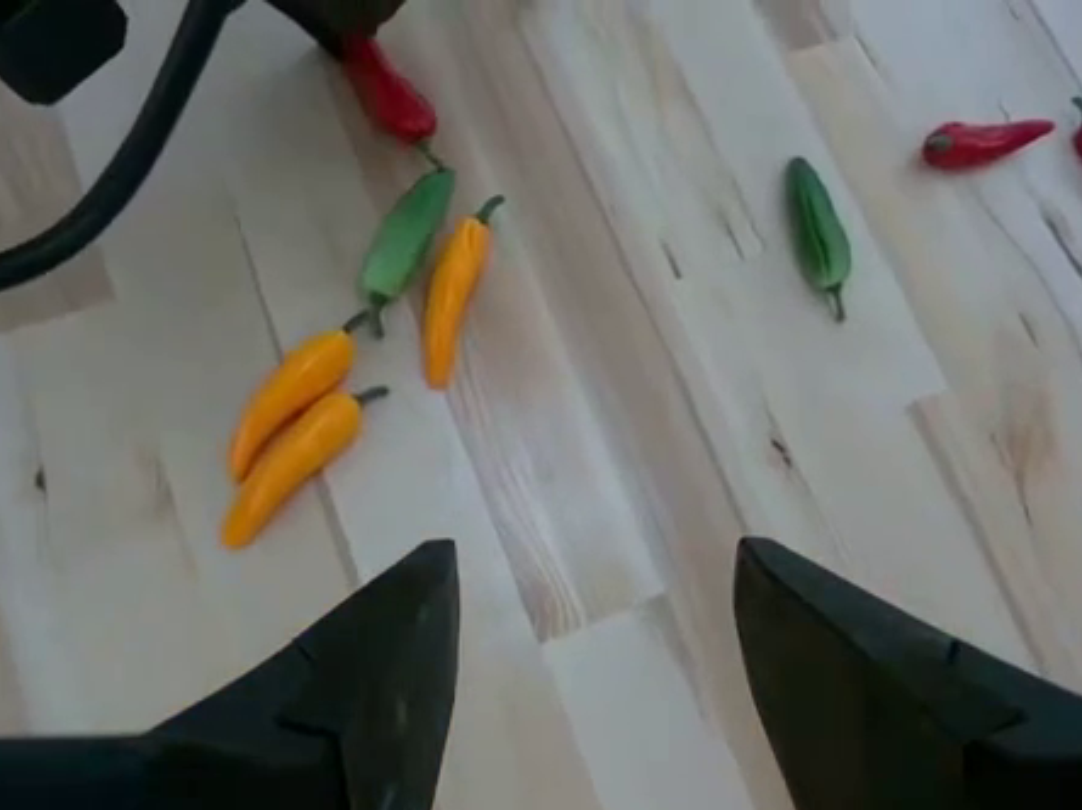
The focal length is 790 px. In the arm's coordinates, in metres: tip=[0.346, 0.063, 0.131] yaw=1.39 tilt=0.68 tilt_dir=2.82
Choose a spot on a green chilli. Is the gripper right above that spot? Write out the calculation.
Green chilli: at (823, 246)
Going straight down, the gripper lands at: (507, 640)
Offset right in the picture ≈ 0.111 m
Offset up in the picture ≈ 0.135 m
Picture right, in the arm's axes = (cos(yaw), sin(yaw)) = (cos(1.39), sin(1.39)) = (0.180, 0.984)
Picture up, in the arm's axes = (-sin(yaw), cos(yaw)) = (-0.984, 0.180)
Move = offset right × picture right + offset up × picture up = 0.111 × (0.180, 0.984) + 0.135 × (-0.984, 0.180) = (-0.113, 0.134) m
Target = tip + move = (0.346, 0.063) + (-0.113, 0.134) = (0.233, 0.197) m
Distance to move = √((-0.113)² + 0.134²) = 0.175 m
Lined up (within 0.02 m)? 0.175 ≥ 0.02, so no
